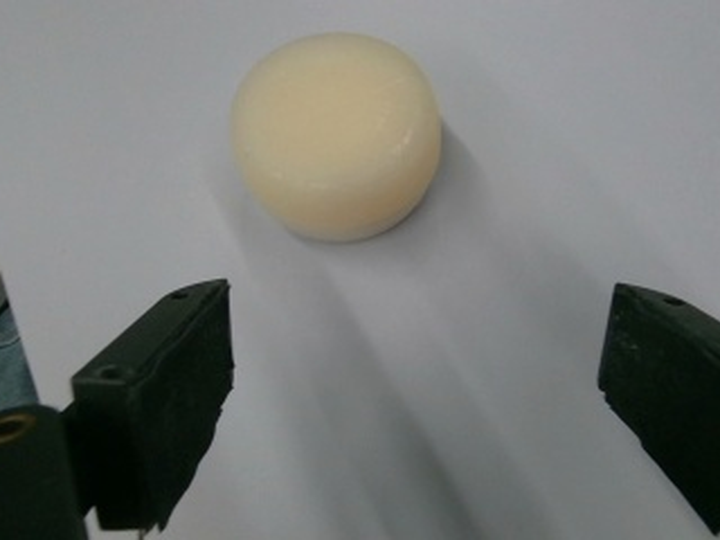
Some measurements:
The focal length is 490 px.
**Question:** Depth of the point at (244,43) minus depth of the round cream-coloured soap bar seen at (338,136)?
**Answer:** The extra depth of the point at (244,43) over the round cream-coloured soap bar seen at (338,136) is 0.070 metres.

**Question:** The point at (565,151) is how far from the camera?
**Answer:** In this image, the depth of the point at (565,151) is roughly 0.173 metres.

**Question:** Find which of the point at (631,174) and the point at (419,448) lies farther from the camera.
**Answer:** Looking at the point at (631,174) and the point at (419,448), the one further back is the point at (631,174).

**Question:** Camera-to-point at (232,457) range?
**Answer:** Relative to the camera, the point at (232,457) sits at a depth of 0.145 metres.

